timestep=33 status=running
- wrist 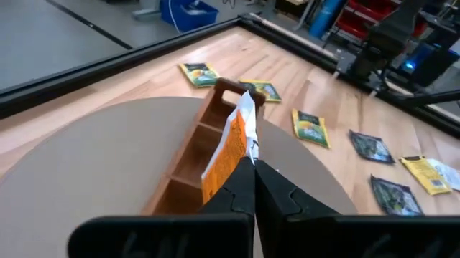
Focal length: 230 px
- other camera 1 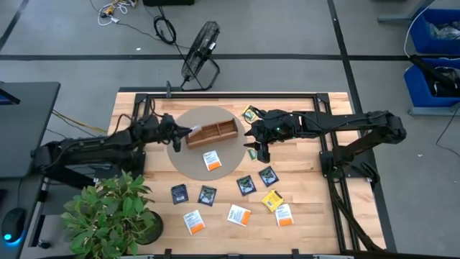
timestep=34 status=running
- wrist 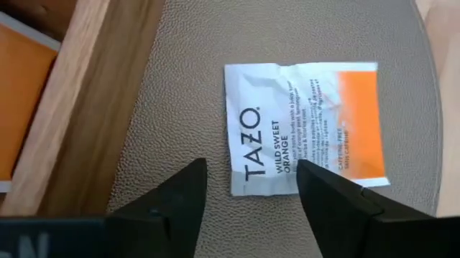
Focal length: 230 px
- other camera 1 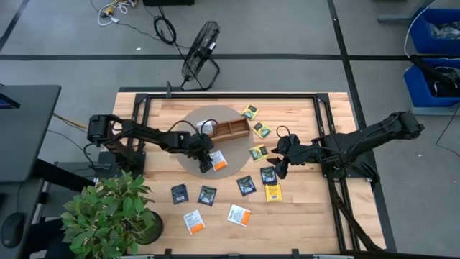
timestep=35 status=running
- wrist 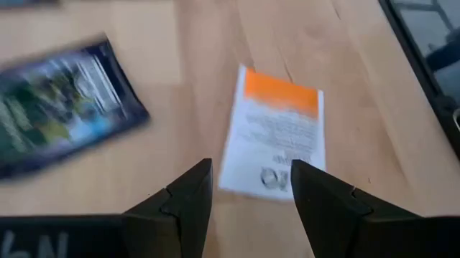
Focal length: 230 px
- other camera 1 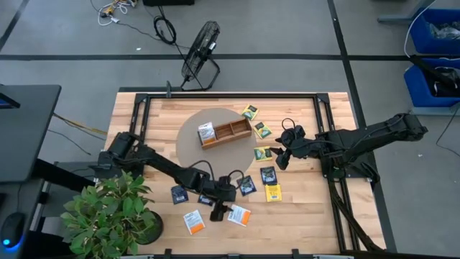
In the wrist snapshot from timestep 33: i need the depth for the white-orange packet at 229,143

~0.132 m

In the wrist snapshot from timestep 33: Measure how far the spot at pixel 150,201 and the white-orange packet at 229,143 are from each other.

~0.090 m

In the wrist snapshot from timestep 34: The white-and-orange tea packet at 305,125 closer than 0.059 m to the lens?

no

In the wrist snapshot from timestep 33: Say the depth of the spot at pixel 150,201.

~0.178 m

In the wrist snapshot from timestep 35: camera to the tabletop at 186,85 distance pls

~0.153 m

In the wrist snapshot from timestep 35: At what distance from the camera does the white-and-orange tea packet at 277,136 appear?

~0.151 m

